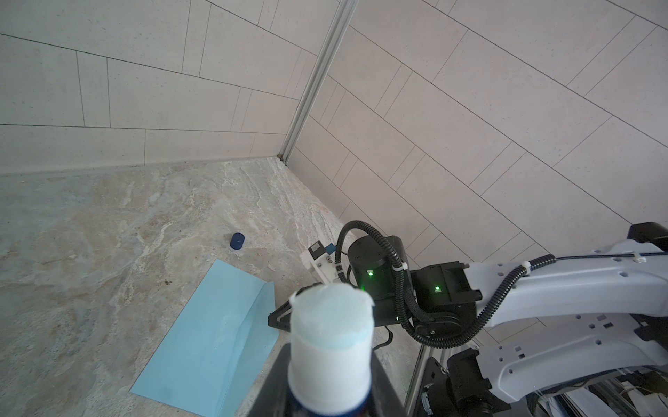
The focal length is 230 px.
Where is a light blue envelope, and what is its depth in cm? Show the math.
Location: (205, 365)
Opposite edges: (176, 320), (258, 373)
Size in the image = sqrt((258 - 176)**2 + (373 - 320)**2) = 98 px
Actual size ~ 14.8 cm
Distance from the camera = focal length * actual size / size in the image = 230 * 14.8 / 98 = 34.7 cm
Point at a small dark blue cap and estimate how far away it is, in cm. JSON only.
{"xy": [237, 238], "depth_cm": 49.1}
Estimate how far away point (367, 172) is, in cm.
76.1
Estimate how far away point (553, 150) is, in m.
0.521
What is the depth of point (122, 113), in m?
0.463
